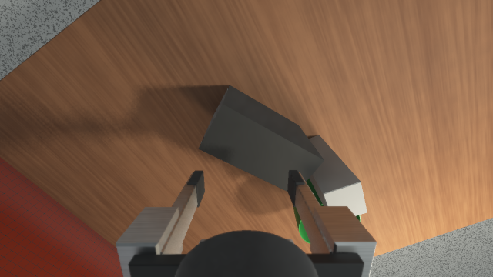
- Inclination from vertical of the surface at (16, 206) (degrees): 0
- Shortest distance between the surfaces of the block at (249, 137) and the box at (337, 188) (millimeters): 16
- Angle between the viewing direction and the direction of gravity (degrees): 25
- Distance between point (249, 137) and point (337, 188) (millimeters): 119
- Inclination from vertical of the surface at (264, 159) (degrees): 90
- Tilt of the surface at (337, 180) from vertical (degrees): 0
